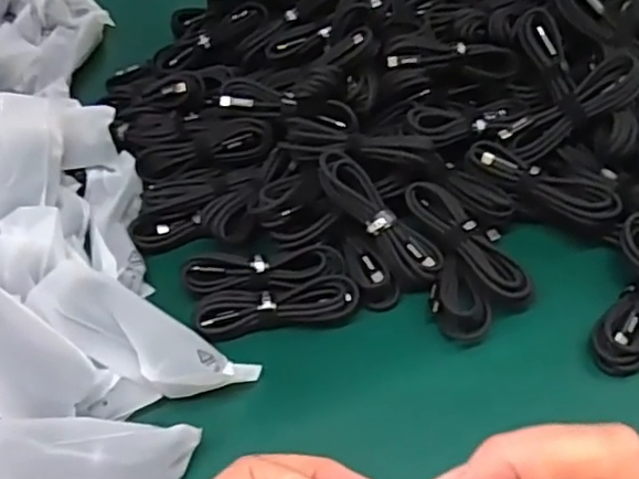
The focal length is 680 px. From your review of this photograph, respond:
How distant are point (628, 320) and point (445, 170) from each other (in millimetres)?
162

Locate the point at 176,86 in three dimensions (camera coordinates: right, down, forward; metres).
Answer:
(-0.122, -0.130, 0.576)

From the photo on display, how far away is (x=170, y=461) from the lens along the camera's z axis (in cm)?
39.1

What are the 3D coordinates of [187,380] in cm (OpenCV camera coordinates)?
(-8.2, 8.7, 42.0)

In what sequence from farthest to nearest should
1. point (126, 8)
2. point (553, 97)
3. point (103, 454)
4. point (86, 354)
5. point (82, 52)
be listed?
point (126, 8)
point (82, 52)
point (553, 97)
point (86, 354)
point (103, 454)

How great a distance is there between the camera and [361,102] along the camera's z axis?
516mm

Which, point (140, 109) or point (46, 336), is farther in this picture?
point (140, 109)

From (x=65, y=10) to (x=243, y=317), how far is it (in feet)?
1.407

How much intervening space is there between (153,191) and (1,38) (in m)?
0.254

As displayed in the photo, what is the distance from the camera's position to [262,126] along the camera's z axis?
53.4 cm

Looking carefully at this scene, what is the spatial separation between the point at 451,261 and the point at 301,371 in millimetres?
129

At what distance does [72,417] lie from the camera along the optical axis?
15.32 inches

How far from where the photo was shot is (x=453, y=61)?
21.72 inches

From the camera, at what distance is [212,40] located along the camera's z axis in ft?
2.013

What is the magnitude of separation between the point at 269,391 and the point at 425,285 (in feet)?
0.422

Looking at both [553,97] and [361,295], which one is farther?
[553,97]

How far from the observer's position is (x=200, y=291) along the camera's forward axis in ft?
1.572

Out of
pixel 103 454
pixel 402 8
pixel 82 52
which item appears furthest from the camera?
pixel 82 52

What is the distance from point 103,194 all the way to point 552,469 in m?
0.446

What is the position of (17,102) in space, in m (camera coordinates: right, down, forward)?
(-0.224, -0.102, 0.498)

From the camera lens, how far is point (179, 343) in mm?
438

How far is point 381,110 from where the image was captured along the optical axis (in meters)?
0.541

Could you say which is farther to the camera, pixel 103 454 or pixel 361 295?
pixel 361 295
